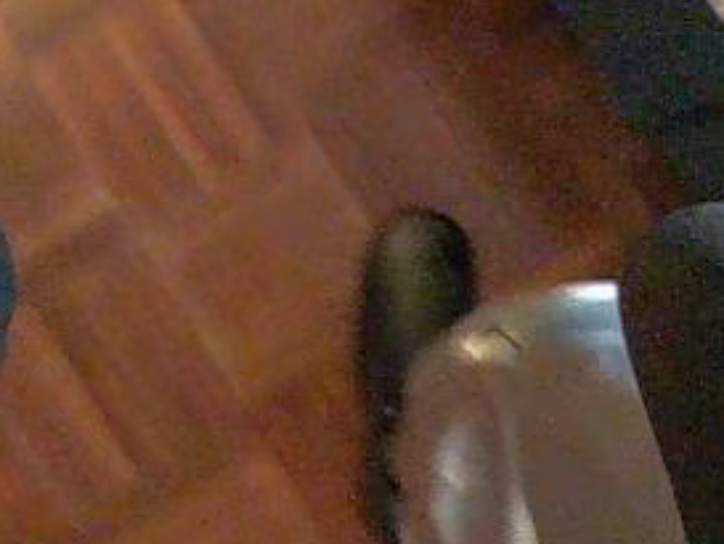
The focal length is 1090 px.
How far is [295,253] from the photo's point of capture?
670mm

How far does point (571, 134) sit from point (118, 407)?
1.094ft

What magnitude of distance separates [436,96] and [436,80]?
0.033ft

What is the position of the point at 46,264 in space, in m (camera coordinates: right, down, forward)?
(-0.199, -0.005, 0.649)

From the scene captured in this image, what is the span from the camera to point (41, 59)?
64.3 centimetres

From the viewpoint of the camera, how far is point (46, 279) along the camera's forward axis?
64.9 cm

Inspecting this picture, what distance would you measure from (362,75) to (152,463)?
0.277 m

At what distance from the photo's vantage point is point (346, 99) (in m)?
0.670

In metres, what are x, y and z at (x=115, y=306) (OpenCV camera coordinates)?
(-0.157, 0.022, 0.657)

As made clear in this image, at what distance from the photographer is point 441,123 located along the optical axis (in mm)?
678

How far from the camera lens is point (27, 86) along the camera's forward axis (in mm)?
642

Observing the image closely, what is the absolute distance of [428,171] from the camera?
0.678m

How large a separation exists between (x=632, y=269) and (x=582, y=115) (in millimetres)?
597

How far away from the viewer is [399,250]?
0.670 m

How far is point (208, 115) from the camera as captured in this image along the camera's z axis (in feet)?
2.160

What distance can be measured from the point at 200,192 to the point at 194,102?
57 millimetres

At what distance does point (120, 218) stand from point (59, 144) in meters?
0.060

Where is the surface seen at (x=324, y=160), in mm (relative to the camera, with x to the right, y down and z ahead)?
(-26, -70, 670)
